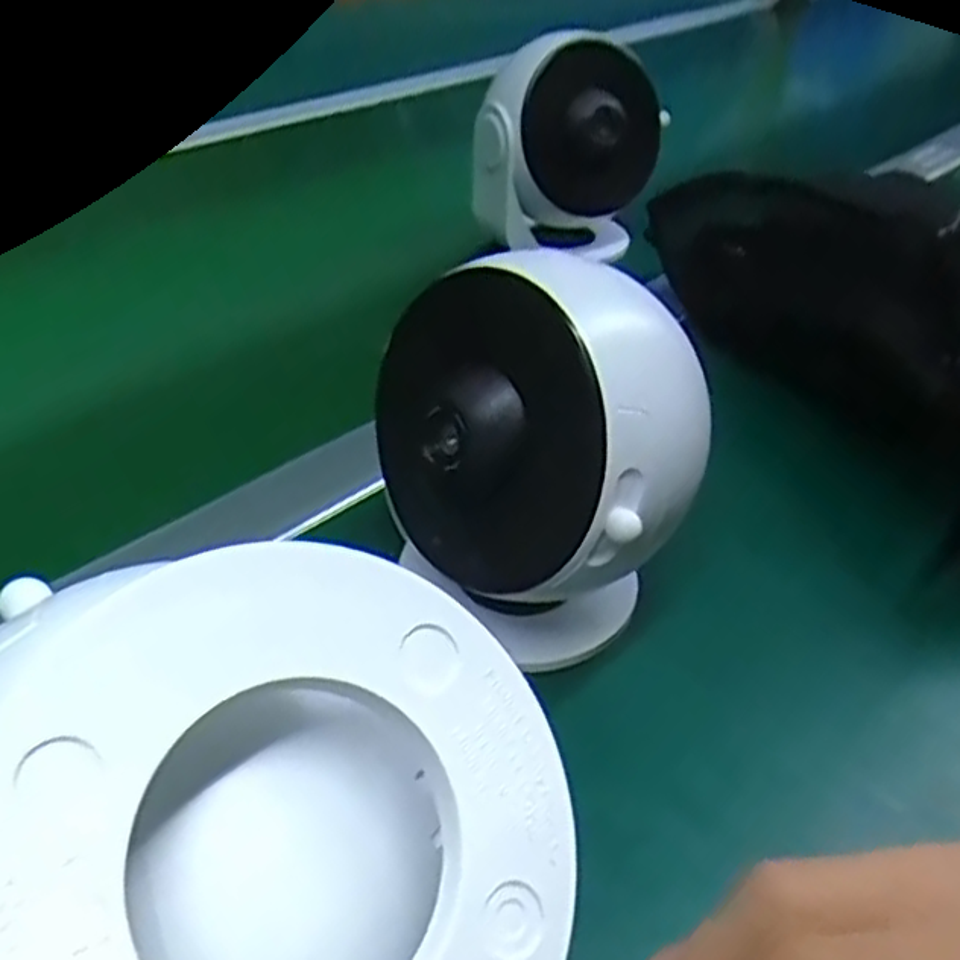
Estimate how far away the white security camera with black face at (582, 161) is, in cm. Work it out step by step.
Opposite edges: (583, 30), (583, 256)
Physical size ≈ 13.3 cm
Size in pixels = 256 - 30 = 226 px
Focal length ≈ 920 px
Depth = focal length × physical size / size in pixels = 920 × 13.3 / 226 = 54.1 cm
